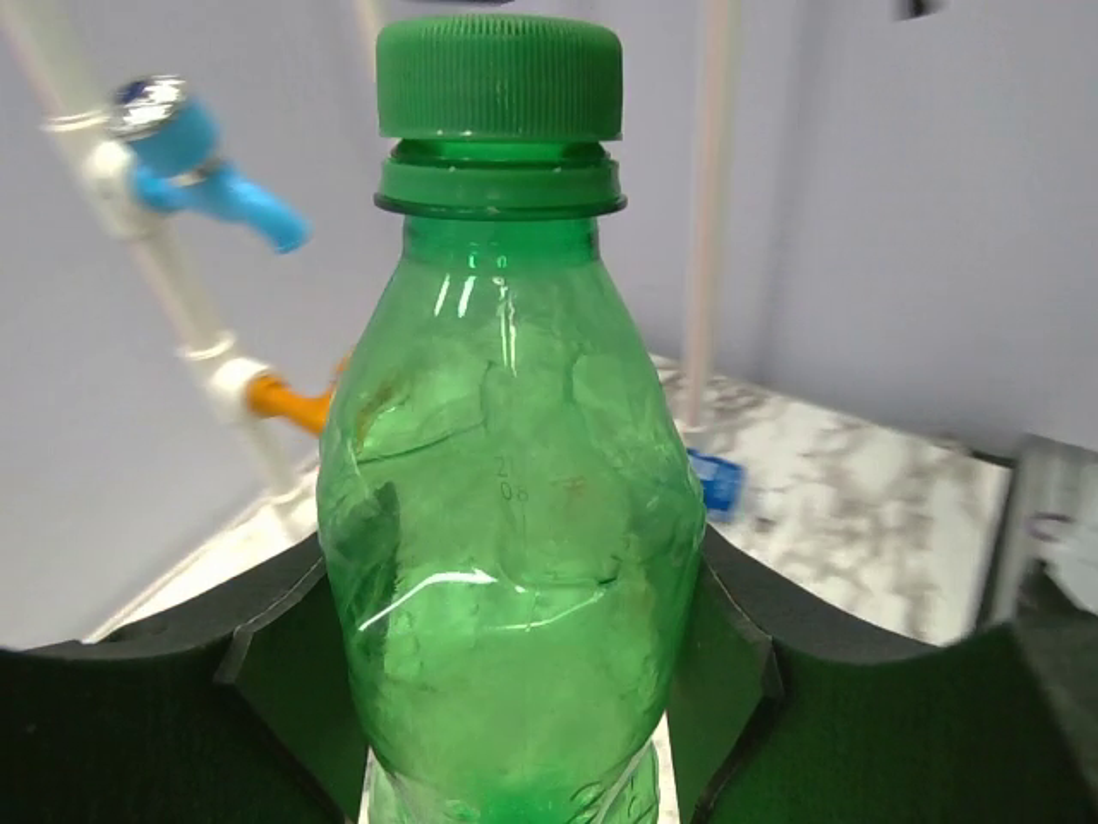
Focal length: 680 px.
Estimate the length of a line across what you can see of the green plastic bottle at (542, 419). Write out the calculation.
Physical size ≈ 4.6 cm
Edge pixels: (328, 419), (669, 419)
Size in the image = 669 - 328 = 341 px
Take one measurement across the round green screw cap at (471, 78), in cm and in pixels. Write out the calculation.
Physical size ≈ 2.8 cm
Edge pixels: (378, 78), (621, 78)
Size in the image = 621 - 378 = 243 px
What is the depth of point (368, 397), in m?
0.084
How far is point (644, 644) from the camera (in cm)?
9.0
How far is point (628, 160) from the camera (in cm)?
83.3
